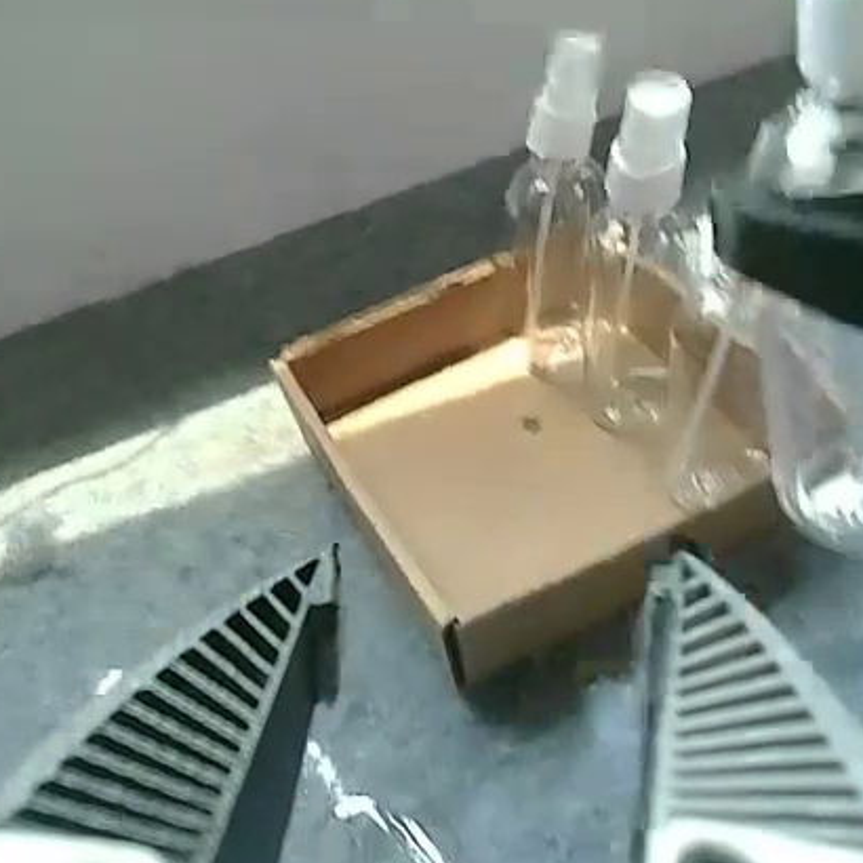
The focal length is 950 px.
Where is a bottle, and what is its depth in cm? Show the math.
Position in the image: (638, 230)
Opposite edges: (596, 248), (681, 257)
Span in the image = √((681 − 596)² + (257 − 248)²) = 85 px
True span ≈ 2.9 cm
Distance = focal length × true span ÷ span in the image = 950 × 2.9 ÷ 85 = 32.4 cm
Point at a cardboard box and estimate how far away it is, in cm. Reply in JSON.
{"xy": [516, 514], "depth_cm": 35.1}
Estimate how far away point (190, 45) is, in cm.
44.4
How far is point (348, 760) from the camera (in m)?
0.30
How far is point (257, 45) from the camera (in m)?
0.45
